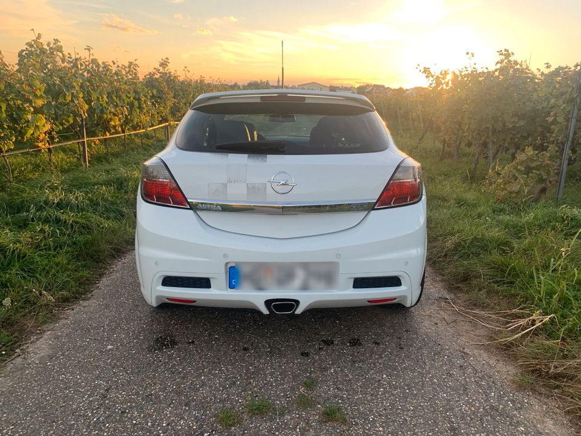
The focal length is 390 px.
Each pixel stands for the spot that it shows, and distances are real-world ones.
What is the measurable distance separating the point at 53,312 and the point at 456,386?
2632 mm

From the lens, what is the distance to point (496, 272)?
3.17 metres

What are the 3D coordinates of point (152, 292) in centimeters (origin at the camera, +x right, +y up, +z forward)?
(-75, -40, 213)

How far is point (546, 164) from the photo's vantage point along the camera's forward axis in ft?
18.2

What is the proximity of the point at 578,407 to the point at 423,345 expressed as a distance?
785mm

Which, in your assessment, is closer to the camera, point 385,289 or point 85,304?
point 385,289

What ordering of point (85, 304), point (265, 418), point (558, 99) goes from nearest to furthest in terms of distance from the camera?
1. point (265, 418)
2. point (85, 304)
3. point (558, 99)

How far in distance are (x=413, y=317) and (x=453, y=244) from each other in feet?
4.25

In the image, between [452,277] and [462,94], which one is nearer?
[452,277]

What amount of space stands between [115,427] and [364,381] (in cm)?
121

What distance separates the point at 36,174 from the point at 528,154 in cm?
704

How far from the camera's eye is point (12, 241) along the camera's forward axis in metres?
3.30

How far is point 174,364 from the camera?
2184 millimetres

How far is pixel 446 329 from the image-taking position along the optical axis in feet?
8.55

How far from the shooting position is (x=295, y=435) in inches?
66.9

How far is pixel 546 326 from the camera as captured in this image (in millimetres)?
2408

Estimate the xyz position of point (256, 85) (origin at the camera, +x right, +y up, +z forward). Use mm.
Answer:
(-4112, 15974, 47250)

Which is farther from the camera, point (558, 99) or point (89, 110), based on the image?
point (89, 110)

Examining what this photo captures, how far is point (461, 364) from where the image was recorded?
223cm

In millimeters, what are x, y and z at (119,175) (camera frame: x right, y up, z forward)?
(-2628, 656, 6039)

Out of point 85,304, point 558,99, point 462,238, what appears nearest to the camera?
point 85,304

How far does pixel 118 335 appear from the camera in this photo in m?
2.47

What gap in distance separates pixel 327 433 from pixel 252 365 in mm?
614
